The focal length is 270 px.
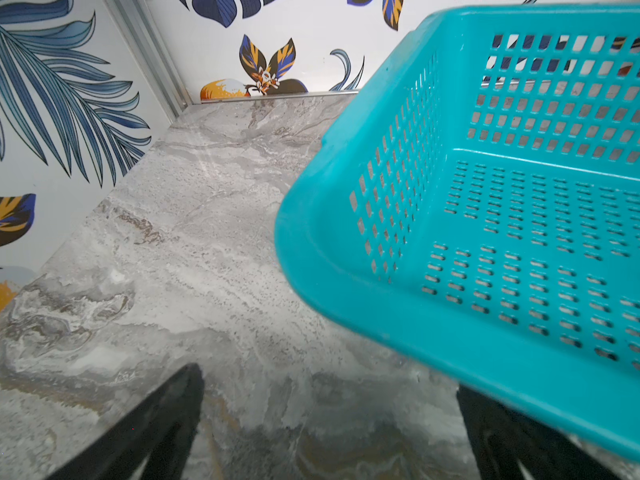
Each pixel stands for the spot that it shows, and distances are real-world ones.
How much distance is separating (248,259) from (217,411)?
0.313 ft

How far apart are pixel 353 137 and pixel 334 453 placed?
140 millimetres

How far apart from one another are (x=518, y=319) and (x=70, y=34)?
1.572ft

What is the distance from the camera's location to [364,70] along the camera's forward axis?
0.401m

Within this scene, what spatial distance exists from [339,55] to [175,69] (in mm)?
249

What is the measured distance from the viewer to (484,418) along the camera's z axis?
8.9 centimetres

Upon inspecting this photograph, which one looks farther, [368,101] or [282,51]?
[282,51]

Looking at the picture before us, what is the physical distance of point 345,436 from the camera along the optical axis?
0.138 metres

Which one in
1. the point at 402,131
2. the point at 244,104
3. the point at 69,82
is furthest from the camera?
the point at 244,104

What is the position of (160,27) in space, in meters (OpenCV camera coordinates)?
(-0.234, -0.294, 0.394)

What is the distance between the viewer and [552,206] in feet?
0.652

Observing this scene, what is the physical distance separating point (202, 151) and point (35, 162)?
147mm

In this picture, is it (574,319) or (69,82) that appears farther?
(69,82)

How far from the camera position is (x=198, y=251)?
0.229 meters

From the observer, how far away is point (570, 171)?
215 mm

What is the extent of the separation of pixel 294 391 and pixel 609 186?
0.905ft

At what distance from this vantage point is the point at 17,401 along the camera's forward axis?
176 millimetres

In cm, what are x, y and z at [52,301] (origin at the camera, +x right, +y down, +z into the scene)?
(-20.7, 4.4, 22.1)

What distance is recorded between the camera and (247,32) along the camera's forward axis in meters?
0.391

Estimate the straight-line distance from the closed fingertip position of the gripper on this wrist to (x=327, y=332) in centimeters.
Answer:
7.4

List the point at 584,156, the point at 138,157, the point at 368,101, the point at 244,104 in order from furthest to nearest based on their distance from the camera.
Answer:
1. the point at 244,104
2. the point at 138,157
3. the point at 584,156
4. the point at 368,101

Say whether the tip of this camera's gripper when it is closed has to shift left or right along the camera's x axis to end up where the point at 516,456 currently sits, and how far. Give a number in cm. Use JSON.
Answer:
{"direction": "right", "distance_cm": 5.0}

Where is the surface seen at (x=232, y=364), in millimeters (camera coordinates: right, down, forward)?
(-52, 70, 168)

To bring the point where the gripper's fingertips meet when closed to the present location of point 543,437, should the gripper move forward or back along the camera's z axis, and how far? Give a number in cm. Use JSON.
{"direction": "back", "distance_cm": 3.3}

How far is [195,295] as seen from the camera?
203 millimetres

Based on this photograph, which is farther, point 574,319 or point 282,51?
point 282,51

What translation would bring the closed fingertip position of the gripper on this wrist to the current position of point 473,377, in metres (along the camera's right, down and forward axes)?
(0.030, -0.017, -0.038)
